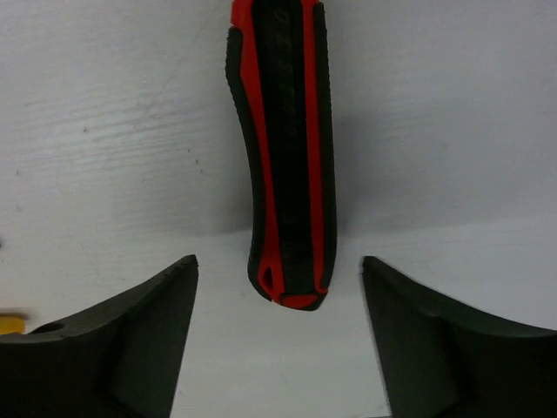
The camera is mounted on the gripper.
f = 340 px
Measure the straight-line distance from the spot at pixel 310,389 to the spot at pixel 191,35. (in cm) Around 23.6 centimeters.
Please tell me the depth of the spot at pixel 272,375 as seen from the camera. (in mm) Around 235 millimeters.
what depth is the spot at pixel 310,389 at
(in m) Around 0.247 meters.
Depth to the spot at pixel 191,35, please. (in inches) Around 4.5 inches.
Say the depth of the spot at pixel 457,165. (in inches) Around 5.6 inches.
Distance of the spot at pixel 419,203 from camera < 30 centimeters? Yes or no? Yes.
